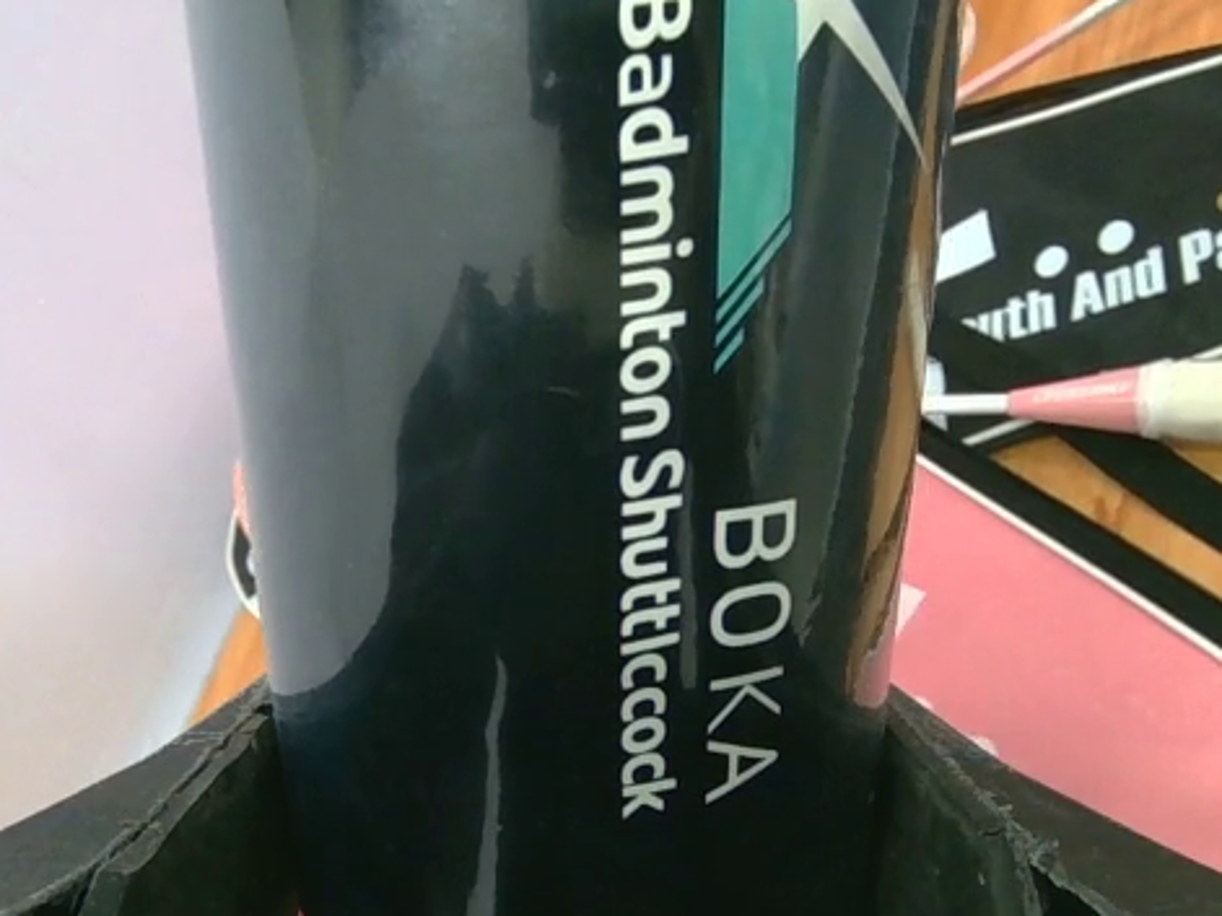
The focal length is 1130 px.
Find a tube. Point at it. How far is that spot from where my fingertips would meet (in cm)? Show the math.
Where the fingertips would meet: pixel (583, 696), depth ≈ 14.9 cm
Tube: pixel (577, 138), depth ≈ 8.5 cm
Forward = object depth - fingertip depth = 8.5 - 14.9 = -6.4 cm
Right of the fingertips ≈ 0.0 cm
Down from the fingertips ≈ -5.0 cm
Distance = √(forward² + right² + down²) = √((-6.4)² + 0.0² + (-5.0)²) = 8.1 cm
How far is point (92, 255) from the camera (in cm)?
64.7
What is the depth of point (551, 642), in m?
0.099
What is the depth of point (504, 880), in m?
0.107
